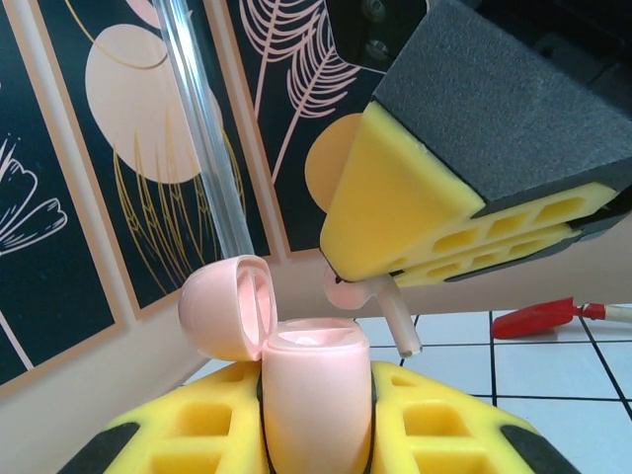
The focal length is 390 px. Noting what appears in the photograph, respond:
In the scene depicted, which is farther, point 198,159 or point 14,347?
point 198,159

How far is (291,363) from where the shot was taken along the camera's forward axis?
0.068 m

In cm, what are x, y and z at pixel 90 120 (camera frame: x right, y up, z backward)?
(-29.9, 15.8, -51.7)

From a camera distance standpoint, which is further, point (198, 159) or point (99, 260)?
point (198, 159)

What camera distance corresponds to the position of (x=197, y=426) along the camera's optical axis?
0.069 m

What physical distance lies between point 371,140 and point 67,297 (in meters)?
0.488

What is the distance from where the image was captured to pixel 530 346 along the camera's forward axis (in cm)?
43.4

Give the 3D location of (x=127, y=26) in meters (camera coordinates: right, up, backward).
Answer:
(-0.287, 0.328, -0.596)

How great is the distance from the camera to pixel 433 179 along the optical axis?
0.079m

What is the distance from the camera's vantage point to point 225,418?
0.070 metres

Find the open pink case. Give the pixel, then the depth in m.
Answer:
(315,390), 0.066 m

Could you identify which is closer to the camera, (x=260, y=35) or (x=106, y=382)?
(x=106, y=382)

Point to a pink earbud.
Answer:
(380, 302)

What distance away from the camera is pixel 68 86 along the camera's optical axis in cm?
49.6

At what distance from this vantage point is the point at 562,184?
0.074 meters

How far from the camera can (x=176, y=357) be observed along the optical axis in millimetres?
589

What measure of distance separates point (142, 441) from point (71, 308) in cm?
47.8

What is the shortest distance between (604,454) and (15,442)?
524mm

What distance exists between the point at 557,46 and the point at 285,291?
26.77 inches
